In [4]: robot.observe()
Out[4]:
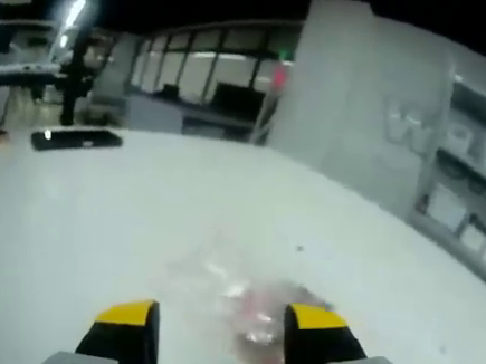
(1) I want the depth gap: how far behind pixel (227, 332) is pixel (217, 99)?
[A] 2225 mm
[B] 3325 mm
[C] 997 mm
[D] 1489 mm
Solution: [B] 3325 mm
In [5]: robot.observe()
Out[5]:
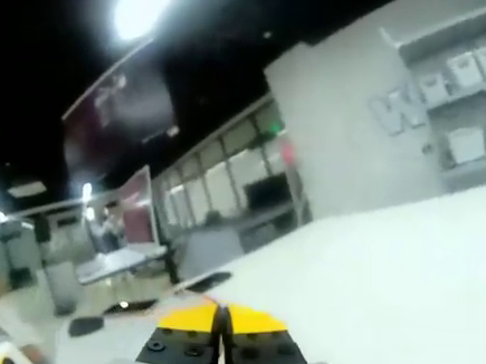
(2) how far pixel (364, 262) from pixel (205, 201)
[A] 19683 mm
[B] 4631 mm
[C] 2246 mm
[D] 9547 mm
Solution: [B] 4631 mm
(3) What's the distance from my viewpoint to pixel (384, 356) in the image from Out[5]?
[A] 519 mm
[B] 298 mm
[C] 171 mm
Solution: [C] 171 mm
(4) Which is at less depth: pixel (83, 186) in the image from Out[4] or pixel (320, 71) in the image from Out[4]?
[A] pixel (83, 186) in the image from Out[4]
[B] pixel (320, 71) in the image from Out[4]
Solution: [A] pixel (83, 186) in the image from Out[4]
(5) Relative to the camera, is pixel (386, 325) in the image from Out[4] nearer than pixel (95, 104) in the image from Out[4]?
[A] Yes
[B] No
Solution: [A] Yes
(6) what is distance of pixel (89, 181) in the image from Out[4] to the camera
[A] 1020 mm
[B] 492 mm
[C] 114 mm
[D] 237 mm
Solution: [D] 237 mm
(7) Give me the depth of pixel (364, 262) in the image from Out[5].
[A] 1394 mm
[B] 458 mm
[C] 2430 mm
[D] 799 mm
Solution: [B] 458 mm
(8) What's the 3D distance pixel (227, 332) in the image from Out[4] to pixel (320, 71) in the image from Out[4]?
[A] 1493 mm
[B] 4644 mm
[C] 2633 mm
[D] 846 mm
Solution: [C] 2633 mm
